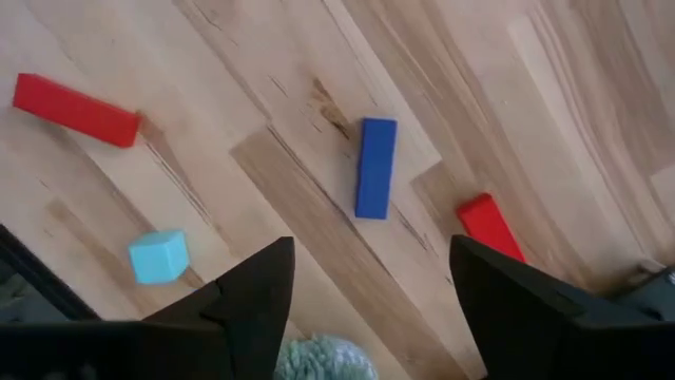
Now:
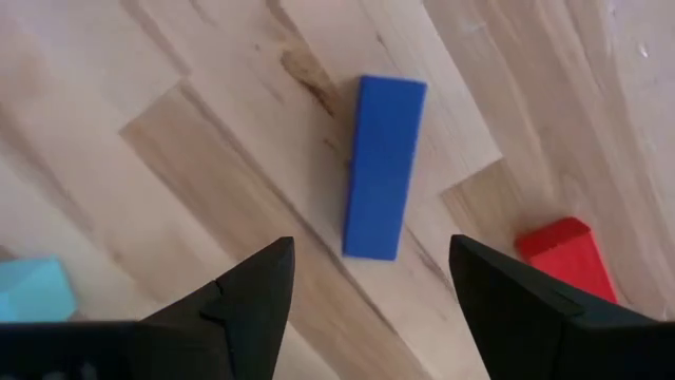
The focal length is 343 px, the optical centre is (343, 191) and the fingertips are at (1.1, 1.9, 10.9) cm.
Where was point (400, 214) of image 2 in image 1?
[387, 194]
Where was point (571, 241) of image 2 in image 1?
[486, 206]
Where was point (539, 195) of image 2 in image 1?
[465, 180]
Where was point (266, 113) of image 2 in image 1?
[312, 140]
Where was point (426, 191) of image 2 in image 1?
[401, 180]
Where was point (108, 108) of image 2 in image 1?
[224, 138]
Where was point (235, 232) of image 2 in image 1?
[291, 209]
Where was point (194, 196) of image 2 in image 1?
[269, 188]
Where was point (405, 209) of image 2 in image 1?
[390, 191]
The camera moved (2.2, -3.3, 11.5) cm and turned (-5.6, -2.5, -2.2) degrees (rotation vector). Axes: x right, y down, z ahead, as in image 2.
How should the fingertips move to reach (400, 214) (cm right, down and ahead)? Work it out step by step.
In image 1: (387, 194)
Lens distortion: small
Corrected for the turn = (387, 194) rotated by (5.6, 2.5, 2.2) degrees = (403, 162)
Shift in y = 162 − 214 = -52 px
Pixels from centre = 162 − 191 = -29 px
Depth = (focal length × move down − pixels from centre × move ahead) ÷ shift = (343 × (-3.3) − (-29) × 11.5) ÷ (-52) = (-1131.9 − (-333.5)) ÷ (-52) = -798.4 ÷ (-52) = 15.4 cm
Right of the camera = (x − centre x) × depth ÷ focal length = (400 − 343) × 15.4 ÷ 343 = 2.6 cm
Down from the camera = (y − centre y) × depth ÷ focal length = (214 − 191) × 15.4 ÷ 343 = 1.0 cm
Offset = (right, down, depth) − fingertips = (2.6, 1.0, 15.4) − (1.1, 1.9, 10.9) = (1.5, -0.9, 4.5) cm
Between the fingers? no
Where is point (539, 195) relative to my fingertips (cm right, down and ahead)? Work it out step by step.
In image 1: (465, 180)
Lens distortion: small
Corrected for the turn = (465, 180) rotated by (5.6, 2.5, 2.2) degrees = (484, 151)
Shift in x = 484 − 539 = -55 px
Pixels from centre = 484 − 343 = 141 px
Depth = (focal length × move right − pixels from centre × move ahead) ÷ shift = (343 × 2.2 − 141 × 11.5) ÷ (-55) = (754.6 − 1621.5) ÷ (-55) = -866.9 ÷ (-55) = 15.8 cm
Right of the camera = (x − centre x) × depth ÷ focal length = (539 − 343) × 15.8 ÷ 343 = 9.0 cm
Down from the camera = (y − centre y) × depth ÷ focal length = (195 − 191) × 15.8 ÷ 343 = 0.2 cm
Offset = (right, down, depth) − fingertips = (9.0, 0.2, 15.8) − (1.1, 1.9, 10.9) = (7.9, -1.7, 4.9) cm
Between the fingers? no
